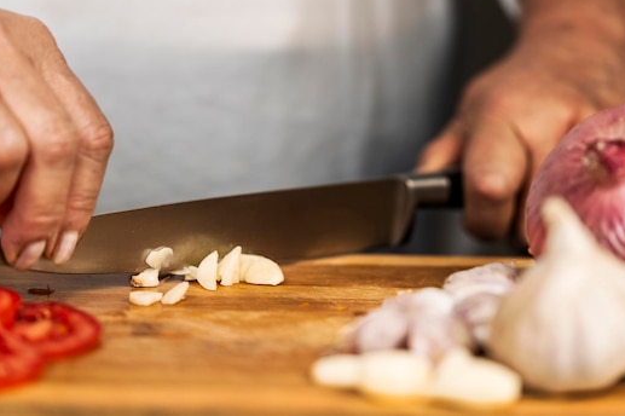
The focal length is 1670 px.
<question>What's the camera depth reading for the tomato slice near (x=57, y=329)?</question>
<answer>64.7 cm.</answer>
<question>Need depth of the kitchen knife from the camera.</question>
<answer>77.9 cm.</answer>
